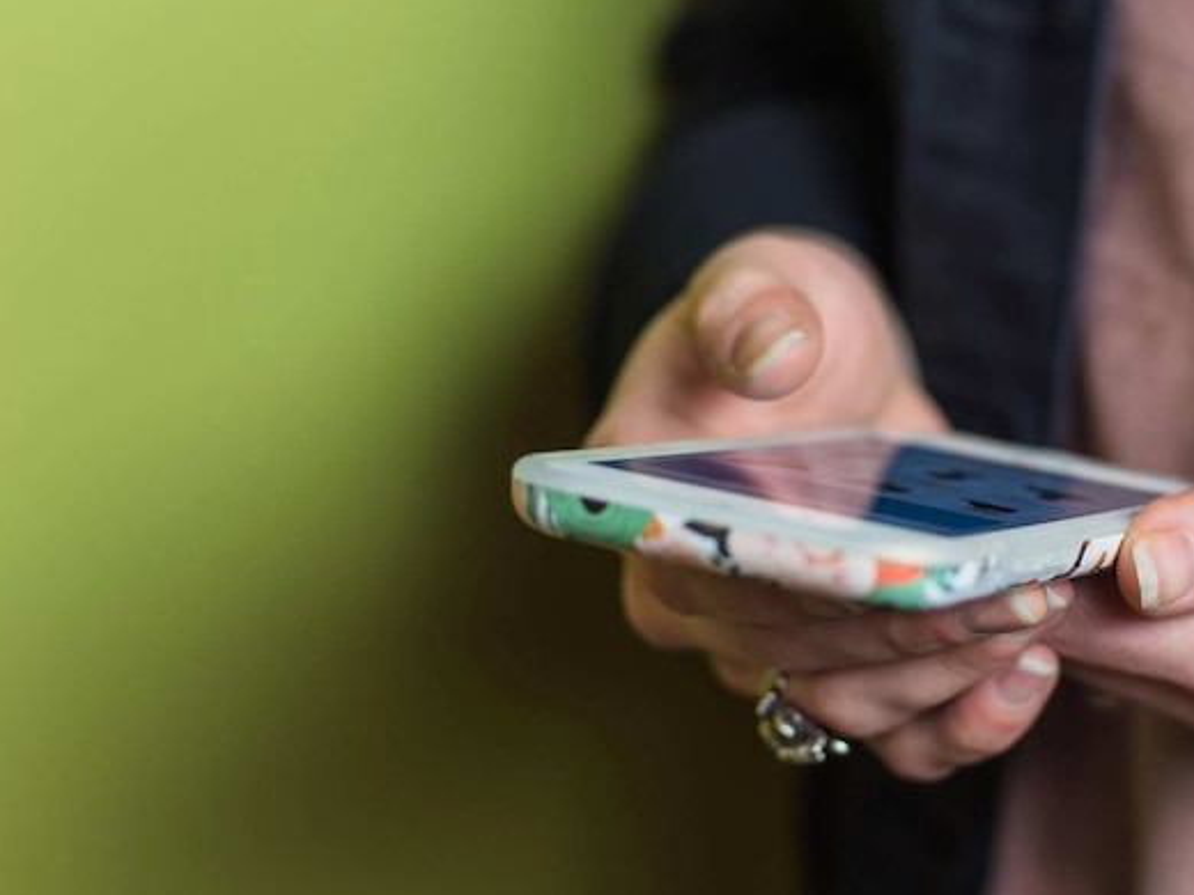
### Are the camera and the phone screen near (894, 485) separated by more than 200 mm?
yep

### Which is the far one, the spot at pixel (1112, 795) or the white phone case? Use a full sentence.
Between the white phone case and the spot at pixel (1112, 795), the one that lies farther from the camera is the spot at pixel (1112, 795).

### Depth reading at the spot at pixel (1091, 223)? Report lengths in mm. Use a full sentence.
Measured from the camera, the spot at pixel (1091, 223) is 590 mm away.

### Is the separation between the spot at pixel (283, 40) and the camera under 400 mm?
nope

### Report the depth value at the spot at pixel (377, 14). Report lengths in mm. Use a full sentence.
The camera's distance to the spot at pixel (377, 14) comes out to 564 mm.

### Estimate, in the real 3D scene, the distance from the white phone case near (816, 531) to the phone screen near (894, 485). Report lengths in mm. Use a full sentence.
The distance from the white phone case near (816, 531) to the phone screen near (894, 485) is 65 mm.

